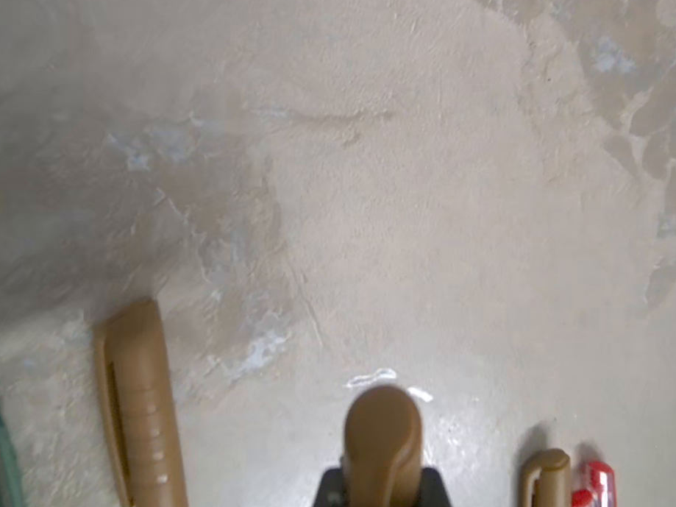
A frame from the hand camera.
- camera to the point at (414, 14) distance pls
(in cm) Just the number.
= 15.6
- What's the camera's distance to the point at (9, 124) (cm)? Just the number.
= 13.2
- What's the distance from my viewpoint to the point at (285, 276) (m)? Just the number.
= 0.154
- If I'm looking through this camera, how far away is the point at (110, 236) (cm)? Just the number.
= 14.1
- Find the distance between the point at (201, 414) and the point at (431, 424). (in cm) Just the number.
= 7.7
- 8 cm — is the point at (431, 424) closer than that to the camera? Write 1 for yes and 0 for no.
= 0
